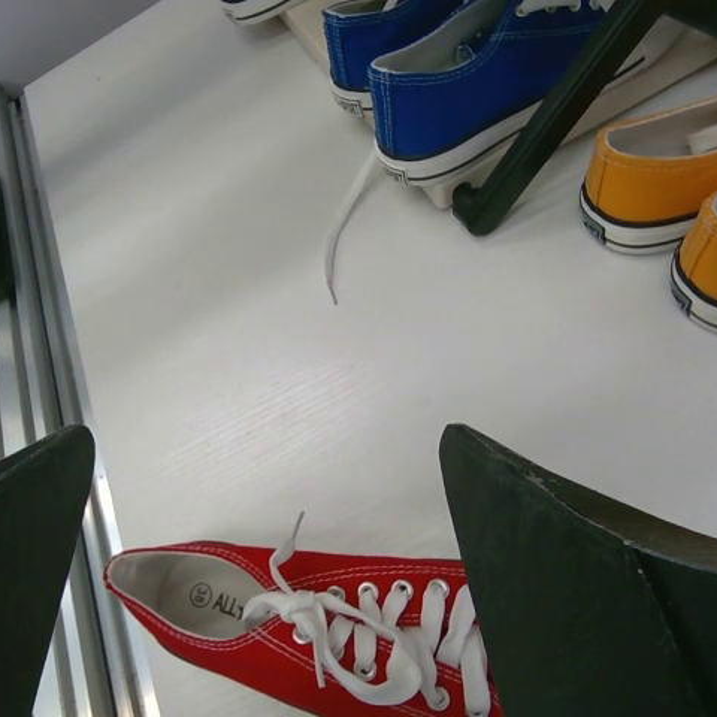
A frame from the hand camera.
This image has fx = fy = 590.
If the gripper were directly over the red shoe seen at (217, 604) but should be over the sneaker seen at (716, 262), which way should it shift to correct the error, left or right? right
Would turning the camera to the right make the sneaker seen at (716, 262) drift toward the edge of the frame? no
Ranking the objects by how close they appear to the image's bottom edge, closest first, does the sneaker seen at (716, 262) rank above the red shoe seen at (217, 604)? no
